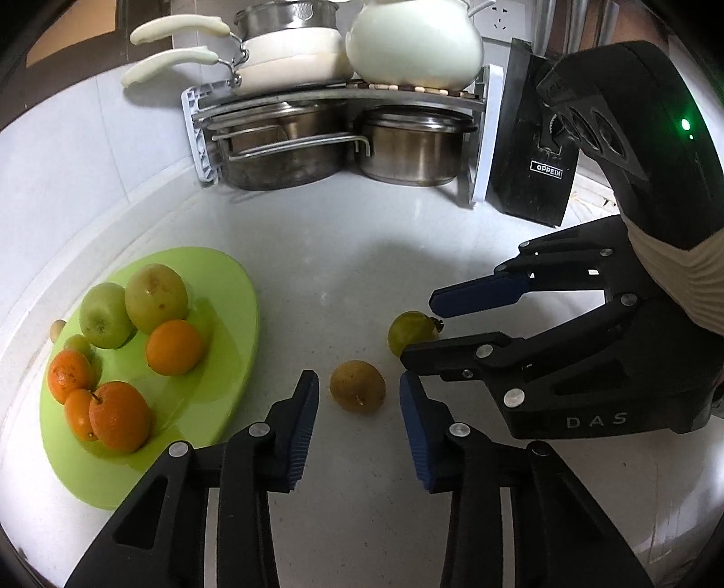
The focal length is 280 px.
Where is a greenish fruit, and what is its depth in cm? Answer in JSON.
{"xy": [413, 334], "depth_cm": 14.4}
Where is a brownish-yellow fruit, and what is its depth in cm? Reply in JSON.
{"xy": [357, 386], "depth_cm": 12.3}
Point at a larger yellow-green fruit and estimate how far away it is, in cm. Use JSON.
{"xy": [156, 298], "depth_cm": 13.9}
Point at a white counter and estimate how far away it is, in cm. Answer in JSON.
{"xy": [353, 235], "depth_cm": 24.6}
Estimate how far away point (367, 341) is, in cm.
16.8
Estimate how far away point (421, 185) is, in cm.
32.6
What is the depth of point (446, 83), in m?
0.204
